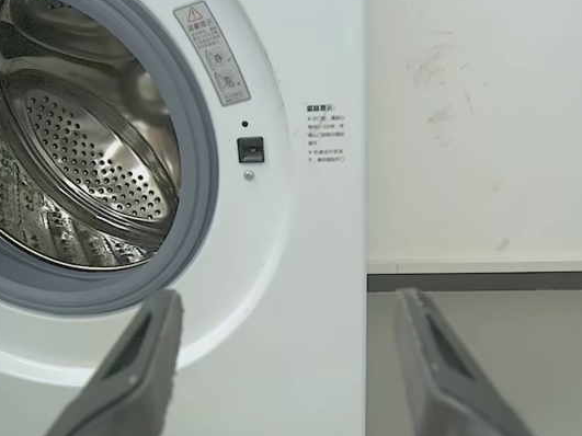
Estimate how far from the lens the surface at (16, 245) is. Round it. 63 cm
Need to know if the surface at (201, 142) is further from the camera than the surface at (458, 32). No
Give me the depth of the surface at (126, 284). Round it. 54 cm
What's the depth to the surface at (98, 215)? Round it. 87 cm
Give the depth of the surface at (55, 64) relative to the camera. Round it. 84 cm
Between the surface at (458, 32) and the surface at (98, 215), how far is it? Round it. 68 cm
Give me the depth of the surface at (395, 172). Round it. 106 cm
